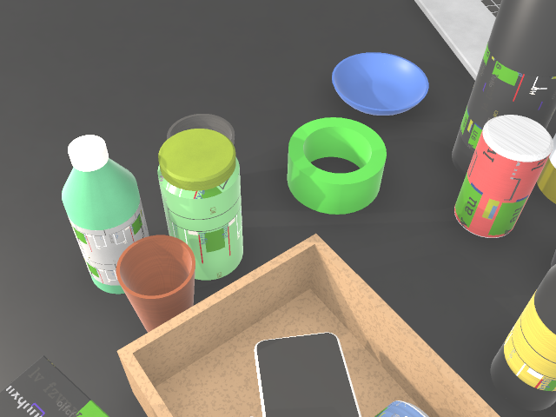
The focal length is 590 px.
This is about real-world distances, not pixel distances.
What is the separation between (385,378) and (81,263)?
0.322 metres

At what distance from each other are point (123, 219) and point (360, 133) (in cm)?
29.5

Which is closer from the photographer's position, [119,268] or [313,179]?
[119,268]

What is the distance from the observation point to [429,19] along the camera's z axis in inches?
36.22

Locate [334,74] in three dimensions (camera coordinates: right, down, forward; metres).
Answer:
(0.074, -0.177, 0.776)

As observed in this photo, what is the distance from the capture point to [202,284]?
1.938 ft

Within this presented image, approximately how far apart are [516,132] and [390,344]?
24.0 centimetres

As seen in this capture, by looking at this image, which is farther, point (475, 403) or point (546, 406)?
point (546, 406)

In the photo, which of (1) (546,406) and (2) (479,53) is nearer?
(1) (546,406)

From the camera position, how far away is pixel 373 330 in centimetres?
51.3

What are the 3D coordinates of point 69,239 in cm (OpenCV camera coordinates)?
(-22.1, 3.3, 62.5)

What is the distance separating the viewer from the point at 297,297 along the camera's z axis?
0.579 m

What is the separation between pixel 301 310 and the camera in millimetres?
569

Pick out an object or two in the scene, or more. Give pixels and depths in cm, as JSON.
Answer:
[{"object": "bowl", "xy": [380, 83], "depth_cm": 80.8}, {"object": "cup", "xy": [157, 276], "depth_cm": 55.2}, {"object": "can", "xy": [502, 175], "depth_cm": 56.5}]

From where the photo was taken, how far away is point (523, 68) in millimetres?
570

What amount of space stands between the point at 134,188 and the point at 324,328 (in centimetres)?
21.8

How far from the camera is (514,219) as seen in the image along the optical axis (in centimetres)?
61.7

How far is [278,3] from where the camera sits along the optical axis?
0.951 metres
